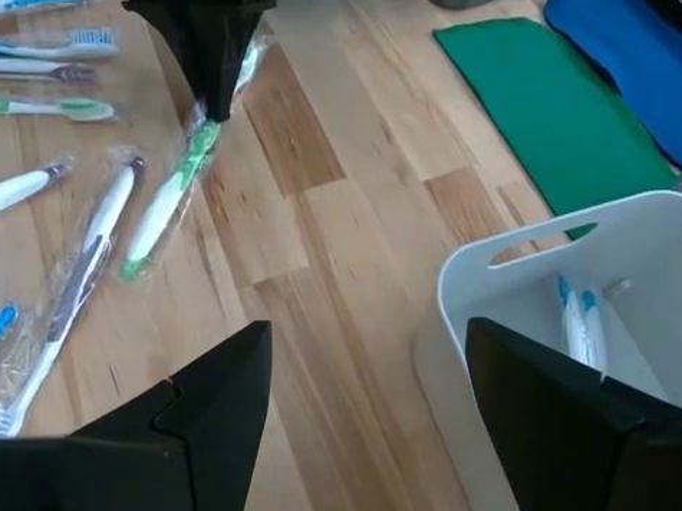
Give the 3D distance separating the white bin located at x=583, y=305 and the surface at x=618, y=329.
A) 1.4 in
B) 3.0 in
A
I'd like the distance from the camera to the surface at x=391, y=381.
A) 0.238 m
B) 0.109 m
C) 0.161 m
A
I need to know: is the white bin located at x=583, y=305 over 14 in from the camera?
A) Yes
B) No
B
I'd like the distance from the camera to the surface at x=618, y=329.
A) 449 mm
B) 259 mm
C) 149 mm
B
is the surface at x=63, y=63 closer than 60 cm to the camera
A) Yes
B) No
A
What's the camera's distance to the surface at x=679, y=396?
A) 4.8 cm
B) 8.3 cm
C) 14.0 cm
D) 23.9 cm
D
